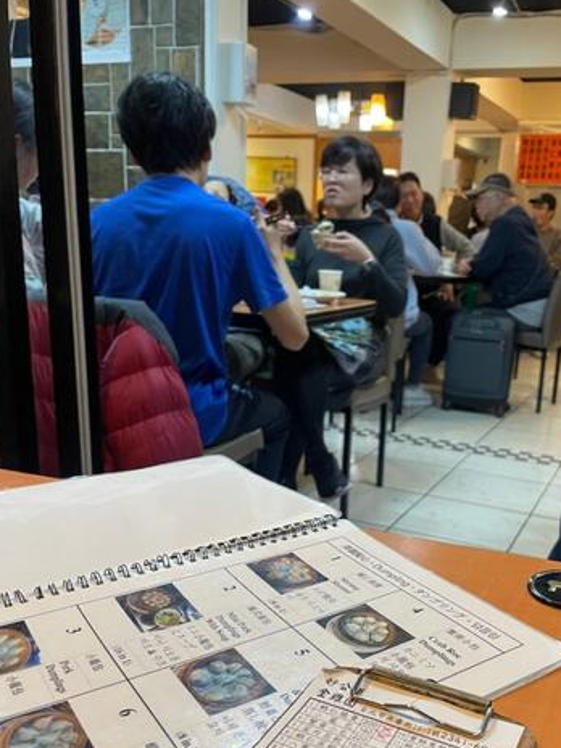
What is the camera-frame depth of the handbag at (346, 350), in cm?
262.7
